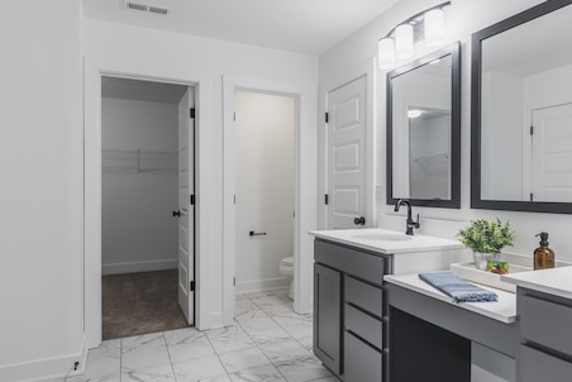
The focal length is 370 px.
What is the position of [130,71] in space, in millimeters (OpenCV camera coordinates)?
(-1191, -919, 2932)

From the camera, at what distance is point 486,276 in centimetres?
159

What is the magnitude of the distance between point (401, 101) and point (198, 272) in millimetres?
2085

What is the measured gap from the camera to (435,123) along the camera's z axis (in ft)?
7.32

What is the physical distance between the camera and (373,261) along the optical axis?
1851 mm

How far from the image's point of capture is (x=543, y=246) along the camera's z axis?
4.98 feet

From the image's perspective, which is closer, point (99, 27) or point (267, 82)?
point (99, 27)

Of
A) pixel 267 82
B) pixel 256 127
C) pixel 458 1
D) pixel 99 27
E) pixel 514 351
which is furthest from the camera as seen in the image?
pixel 256 127

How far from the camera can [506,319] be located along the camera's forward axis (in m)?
1.19

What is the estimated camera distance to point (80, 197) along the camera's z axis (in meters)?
2.51

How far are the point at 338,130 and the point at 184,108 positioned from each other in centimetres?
144

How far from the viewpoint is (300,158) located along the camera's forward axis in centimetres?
350

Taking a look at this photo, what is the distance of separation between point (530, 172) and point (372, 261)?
83 cm

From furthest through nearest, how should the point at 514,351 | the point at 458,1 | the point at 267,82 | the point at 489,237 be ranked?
the point at 267,82
the point at 458,1
the point at 489,237
the point at 514,351

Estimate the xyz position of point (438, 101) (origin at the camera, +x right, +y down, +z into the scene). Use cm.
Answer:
(90, -53, 220)

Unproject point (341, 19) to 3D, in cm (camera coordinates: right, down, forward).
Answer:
(42, -130, 285)

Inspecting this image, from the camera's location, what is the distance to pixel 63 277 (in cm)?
240

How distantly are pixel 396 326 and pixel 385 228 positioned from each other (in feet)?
3.35

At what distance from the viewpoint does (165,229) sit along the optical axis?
5.46m

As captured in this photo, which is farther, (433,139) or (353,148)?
(353,148)

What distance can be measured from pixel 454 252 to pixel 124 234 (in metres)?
4.57

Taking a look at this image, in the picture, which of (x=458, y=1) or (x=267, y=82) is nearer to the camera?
(x=458, y=1)

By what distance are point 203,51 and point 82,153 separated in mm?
1266
